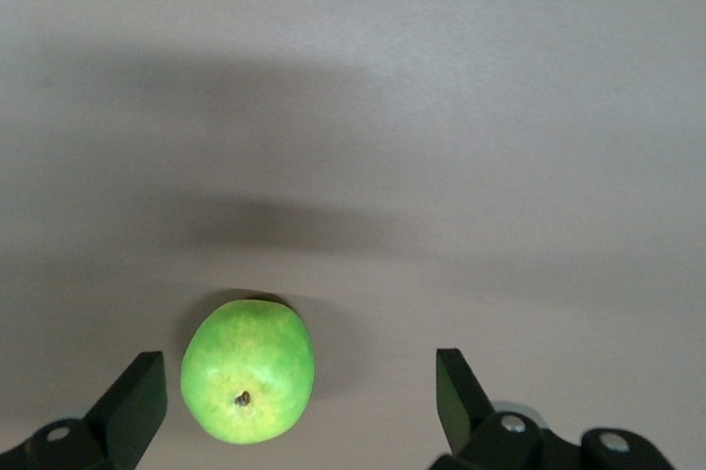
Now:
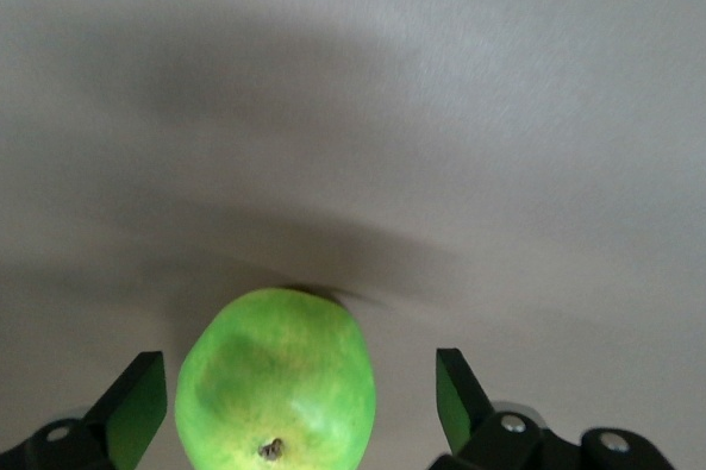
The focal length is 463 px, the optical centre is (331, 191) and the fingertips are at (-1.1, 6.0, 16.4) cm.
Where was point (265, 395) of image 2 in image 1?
[231, 365]
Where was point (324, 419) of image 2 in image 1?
[270, 374]
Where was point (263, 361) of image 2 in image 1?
[228, 344]
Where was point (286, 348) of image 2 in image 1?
[241, 334]
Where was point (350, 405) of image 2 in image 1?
[288, 363]
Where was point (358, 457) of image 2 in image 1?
[302, 398]
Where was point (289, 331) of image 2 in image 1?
[243, 324]
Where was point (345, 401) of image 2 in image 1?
[284, 361]
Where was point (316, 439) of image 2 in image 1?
[267, 387]
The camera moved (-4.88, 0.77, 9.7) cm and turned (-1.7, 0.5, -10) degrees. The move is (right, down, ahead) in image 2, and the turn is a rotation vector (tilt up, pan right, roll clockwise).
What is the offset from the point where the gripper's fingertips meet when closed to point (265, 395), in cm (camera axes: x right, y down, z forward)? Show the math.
In image 1: (231, 365)
Lens distortion: small
With the camera's turn undone = (231, 365) rotated by (1.7, -0.5, 10) degrees = (200, 330)
Shift in x = 200 - 265 = -65 px
Pixels from centre = 200 - 331 = -131 px
Depth = (focal length · move right - pixels from centre · move ahead) / shift = (463 · (-4.88) - (-131) · 9.7) / (-65) = (-2259.44 - (-1270.7)) / (-65) = -988.74 / (-65) = 15.2 cm
Right of the camera = (x - centre x) · depth / focal length = (265 - 331) · 15.2 / 463 = -2.2 cm
Down from the camera = (y - centre y) · depth / focal length = (395 - 191) · 15.2 / 463 = 6.7 cm
Offset = (right, down, depth) - fingertips = (-2.2, 6.7, 15.2) - (-1.1, 6.0, 16.4) = (-1.1, 0.7, -1.2) cm
If I closed now, would that point be between the fingertips? yes
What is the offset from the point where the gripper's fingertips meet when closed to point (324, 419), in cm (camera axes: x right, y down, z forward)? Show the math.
In image 1: (270, 374)
Lens distortion: small
With the camera's turn undone = (270, 374) rotated by (1.7, -0.5, 10) degrees = (237, 345)
Shift in x = 237 - 324 = -87 px
Pixels from centre = 237 - 331 = -94 px
Depth = (focal length · move right - pixels from centre · move ahead) / shift = (463 · (-4.88) - (-94) · 9.7) / (-87) = (-2259.44 - (-911.8)) / (-87) = -1347.64 / (-87) = 15.5 cm
Right of the camera = (x - centre x) · depth / focal length = (324 - 331) · 15.5 / 463 = -0.2 cm
Down from the camera = (y - centre y) · depth / focal length = (419 - 191) · 15.5 / 463 = 7.6 cm
Offset = (right, down, depth) - fingertips = (-0.2, 7.6, 15.5) - (-1.1, 6.0, 16.4) = (0.9, 1.6, -0.9) cm
If I closed now, would that point be between the fingertips? maybe
